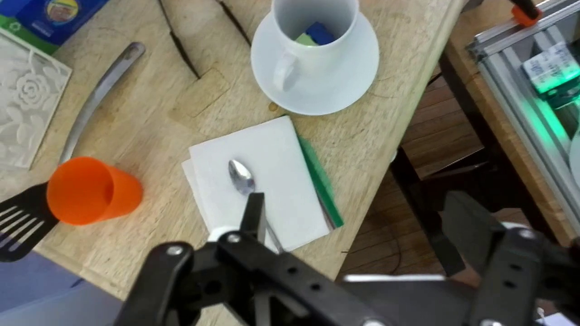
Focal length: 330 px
Find the distance between the white napkin at 281,144 and the camera. (in millimetres) Return JSON.
=> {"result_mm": 448}
Looking at this photo, what's the depth of the spot at pixel 430,235? (in millimetres) Return JSON.
=> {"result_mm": 1159}
I want to know how far the spatula at 86,112 is from the saucer at 355,86. (in millimetres) Return JSON.
=> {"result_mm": 361}
Tell me the distance from the viewpoint to the spot at pixel 222,159. (in millimetres) Return JSON.
=> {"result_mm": 450}
Measure the straight-line distance from the white napkin at 281,144 to the wooden table at 150,122. (in millimetres) Return JSON.
=> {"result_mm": 190}
From the camera, how far is the wooden table at 150,122? (in millimetres) Return JSON.
=> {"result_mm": 470}
Please identify which of the spot at pixel 223,16 and the spot at pixel 433,108 is nearest the camera. Return JSON.
=> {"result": "spot at pixel 223,16"}
I'd like the distance from the camera to the saucer at 355,86. (in millimetres) Return JSON.
=> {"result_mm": 442}
